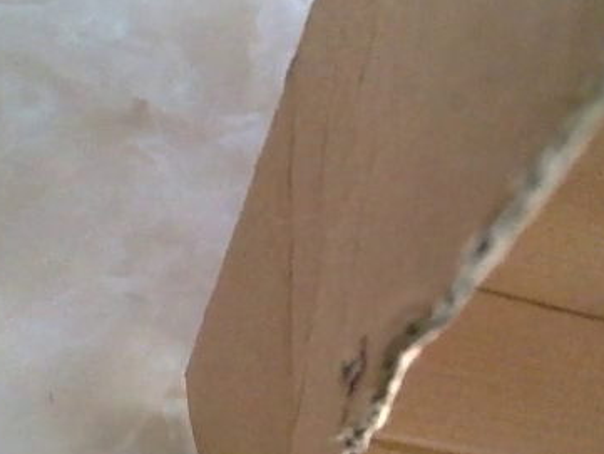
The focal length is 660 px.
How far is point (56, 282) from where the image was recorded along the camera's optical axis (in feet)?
0.494

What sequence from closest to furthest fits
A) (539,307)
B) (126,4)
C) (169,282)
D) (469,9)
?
(469,9), (169,282), (539,307), (126,4)

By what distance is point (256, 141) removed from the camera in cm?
20.0

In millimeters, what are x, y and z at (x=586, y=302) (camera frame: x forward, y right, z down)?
(186, 80, 21)

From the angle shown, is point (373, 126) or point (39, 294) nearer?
point (373, 126)

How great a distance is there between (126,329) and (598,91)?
12.6 centimetres

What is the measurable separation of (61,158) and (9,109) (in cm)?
1.9

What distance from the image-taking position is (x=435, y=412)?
0.164 m

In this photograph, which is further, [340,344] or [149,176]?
[149,176]

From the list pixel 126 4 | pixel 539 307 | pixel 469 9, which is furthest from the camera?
pixel 126 4

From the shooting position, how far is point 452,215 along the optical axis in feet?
0.183

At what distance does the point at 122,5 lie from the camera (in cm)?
20.9

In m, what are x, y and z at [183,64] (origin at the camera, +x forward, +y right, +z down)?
(0.205, -0.036, -0.049)

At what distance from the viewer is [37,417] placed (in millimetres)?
132

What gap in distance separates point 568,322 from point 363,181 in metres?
0.138

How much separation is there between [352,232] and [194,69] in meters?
0.146

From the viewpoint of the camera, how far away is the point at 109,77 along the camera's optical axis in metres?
0.191

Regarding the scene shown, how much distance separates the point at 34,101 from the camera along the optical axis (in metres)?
0.176

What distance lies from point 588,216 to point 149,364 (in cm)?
11.0

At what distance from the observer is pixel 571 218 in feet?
0.527

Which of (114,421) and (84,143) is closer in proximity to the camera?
(114,421)

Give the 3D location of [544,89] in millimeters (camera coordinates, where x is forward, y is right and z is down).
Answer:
(49, 18, -10)

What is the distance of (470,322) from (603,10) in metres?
0.141
